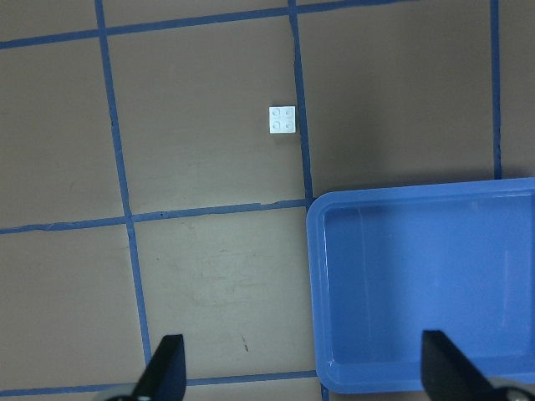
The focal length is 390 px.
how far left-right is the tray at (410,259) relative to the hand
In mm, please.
I'd say 169 millimetres to the right.
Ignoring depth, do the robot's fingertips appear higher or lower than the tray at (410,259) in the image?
The robot's fingertips are lower in the image.
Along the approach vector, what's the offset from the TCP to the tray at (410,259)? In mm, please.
345 millimetres ahead.
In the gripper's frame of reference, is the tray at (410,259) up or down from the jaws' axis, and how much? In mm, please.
It's 57 millimetres down in the gripper's frame.
